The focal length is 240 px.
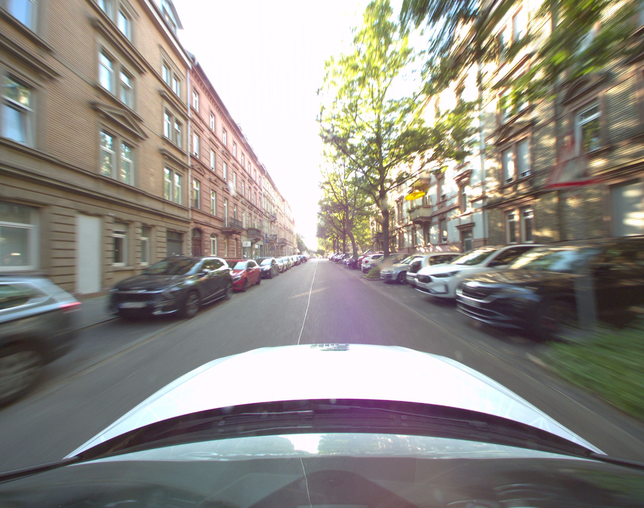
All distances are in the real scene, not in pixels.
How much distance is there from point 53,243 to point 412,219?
82.8ft

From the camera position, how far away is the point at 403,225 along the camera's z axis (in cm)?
3071

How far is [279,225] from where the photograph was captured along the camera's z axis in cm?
5395

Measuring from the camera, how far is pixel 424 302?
23.8 ft

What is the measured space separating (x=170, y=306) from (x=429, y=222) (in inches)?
921

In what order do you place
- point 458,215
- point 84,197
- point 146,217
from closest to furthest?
point 84,197, point 146,217, point 458,215

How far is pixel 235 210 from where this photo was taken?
86.9 feet

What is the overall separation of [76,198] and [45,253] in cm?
219

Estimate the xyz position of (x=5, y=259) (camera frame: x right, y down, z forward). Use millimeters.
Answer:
(-9628, 191, 7228)

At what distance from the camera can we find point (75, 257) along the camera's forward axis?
864cm

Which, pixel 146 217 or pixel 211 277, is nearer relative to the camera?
pixel 211 277

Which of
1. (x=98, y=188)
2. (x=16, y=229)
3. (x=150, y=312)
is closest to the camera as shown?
(x=150, y=312)

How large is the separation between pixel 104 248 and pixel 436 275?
12625 millimetres

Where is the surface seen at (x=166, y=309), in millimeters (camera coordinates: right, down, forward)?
(-3850, 1344, 5784)

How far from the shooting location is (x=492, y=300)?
417cm

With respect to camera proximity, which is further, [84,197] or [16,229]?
[84,197]

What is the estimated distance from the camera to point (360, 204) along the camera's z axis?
2657 centimetres

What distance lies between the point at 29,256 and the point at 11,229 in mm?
937

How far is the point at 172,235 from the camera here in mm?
16052

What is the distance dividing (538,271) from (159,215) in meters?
15.8

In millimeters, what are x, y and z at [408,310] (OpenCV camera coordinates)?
(2184, 1534, 6438)

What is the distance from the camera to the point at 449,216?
66.9 feet

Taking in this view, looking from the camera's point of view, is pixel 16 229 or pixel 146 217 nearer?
pixel 16 229
